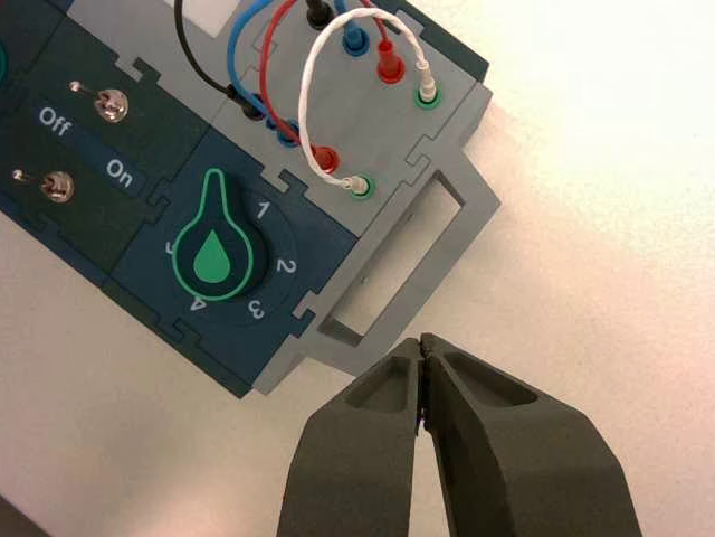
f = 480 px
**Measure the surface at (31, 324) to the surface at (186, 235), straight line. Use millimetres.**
Around 222 mm, point to point.

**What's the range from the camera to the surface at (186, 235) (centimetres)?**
Close to 23.7 cm.

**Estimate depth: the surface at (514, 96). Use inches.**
The depth is 12.4 in.

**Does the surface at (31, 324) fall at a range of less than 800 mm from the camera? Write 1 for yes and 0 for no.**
1

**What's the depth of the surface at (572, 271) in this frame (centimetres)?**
Looks like 31.5 cm.

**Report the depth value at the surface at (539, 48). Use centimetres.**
Looks like 31.0 cm.

